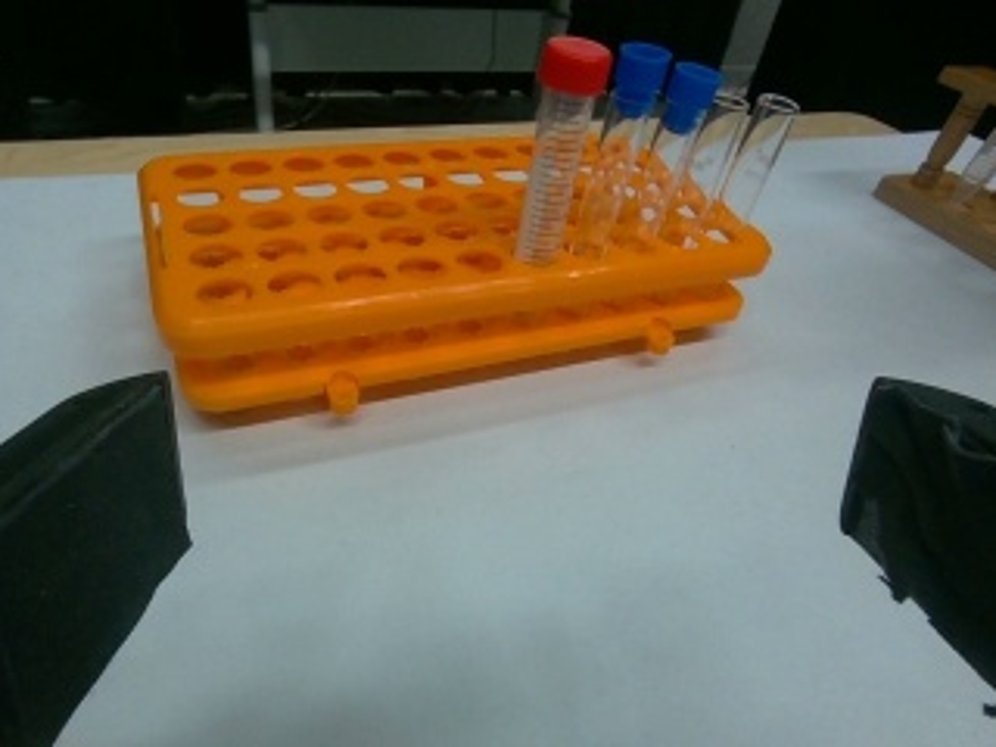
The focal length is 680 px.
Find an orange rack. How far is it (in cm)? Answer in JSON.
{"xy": [340, 284], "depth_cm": 23.0}
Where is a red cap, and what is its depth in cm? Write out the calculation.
Position in the image: (577, 57)
Opposite edges: (541, 57), (608, 74)
Size in the image = √((608 - 541)² + (74 - 57)²) = 69 px
Real size ≈ 2.1 cm
Distance from the camera = focal length · real size / size in the image = 680 · 2.1 / 69 = 20.7 cm
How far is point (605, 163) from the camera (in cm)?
23.9
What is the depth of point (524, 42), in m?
1.77
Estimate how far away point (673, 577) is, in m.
0.21
